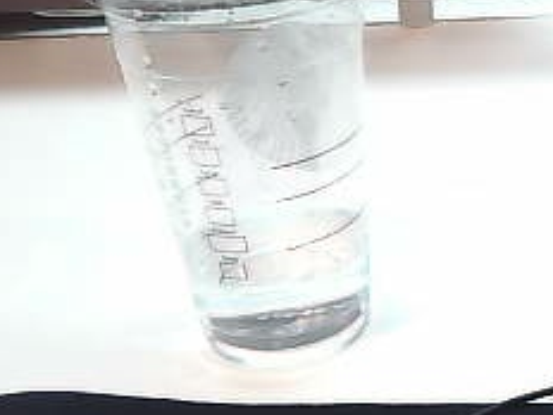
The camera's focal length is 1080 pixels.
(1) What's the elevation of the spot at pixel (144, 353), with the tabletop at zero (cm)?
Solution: 0.0
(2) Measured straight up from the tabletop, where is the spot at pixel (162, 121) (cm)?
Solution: 9.9
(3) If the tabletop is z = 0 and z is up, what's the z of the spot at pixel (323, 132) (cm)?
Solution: 8.9
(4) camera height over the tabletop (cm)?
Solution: 22.8
